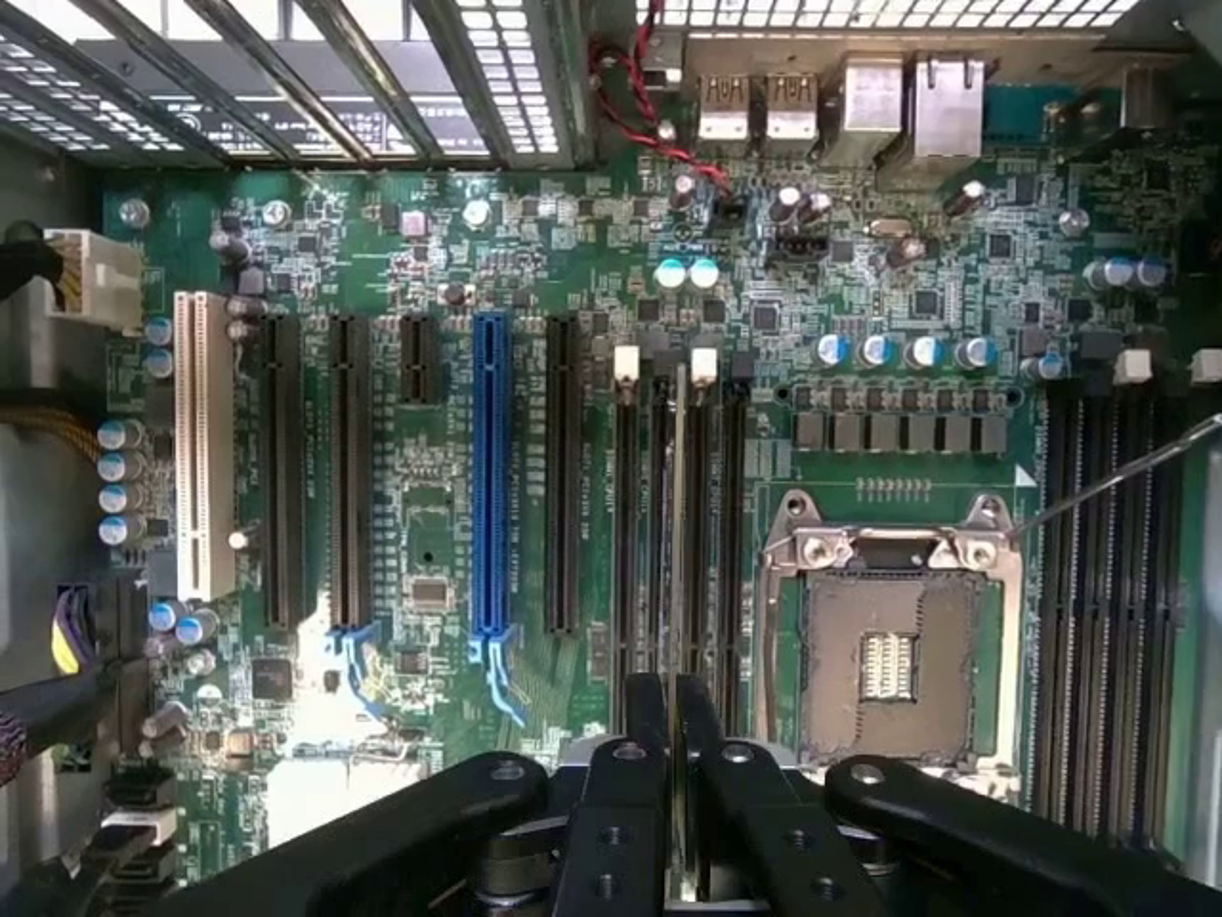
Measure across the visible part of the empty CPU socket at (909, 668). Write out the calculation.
True span ≈ 4.8 cm
Endpoints: (808, 665), (972, 671)
Span in the image = sqrt((972 - 808)^2 + (671 - 665)^2) = 164 px
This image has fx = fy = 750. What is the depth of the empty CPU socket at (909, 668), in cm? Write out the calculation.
Distance = focal length * true span / span in the image = 750 * 4.8 / 164 = 22.0 cm
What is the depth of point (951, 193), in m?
0.213
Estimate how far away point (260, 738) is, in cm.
22.5
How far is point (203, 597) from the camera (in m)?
0.207
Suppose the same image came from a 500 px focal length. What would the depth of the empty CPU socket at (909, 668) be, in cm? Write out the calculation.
Distance = focal length * true span / span in the image = 500 * 4.8 / 164 = 14.6 cm
